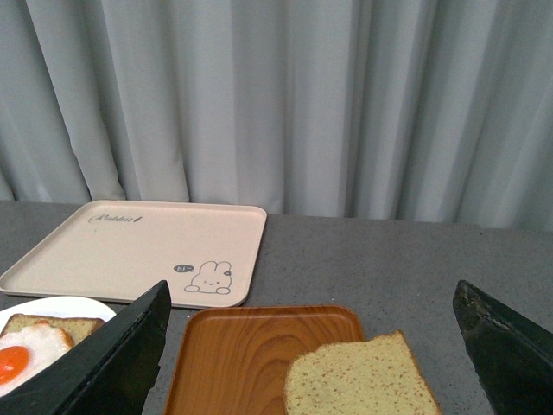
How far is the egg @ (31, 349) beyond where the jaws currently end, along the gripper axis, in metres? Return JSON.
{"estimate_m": 0.160}
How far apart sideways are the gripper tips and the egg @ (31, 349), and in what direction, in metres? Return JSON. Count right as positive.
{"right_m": -0.265}
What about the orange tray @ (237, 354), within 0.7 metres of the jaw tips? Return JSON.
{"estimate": true}
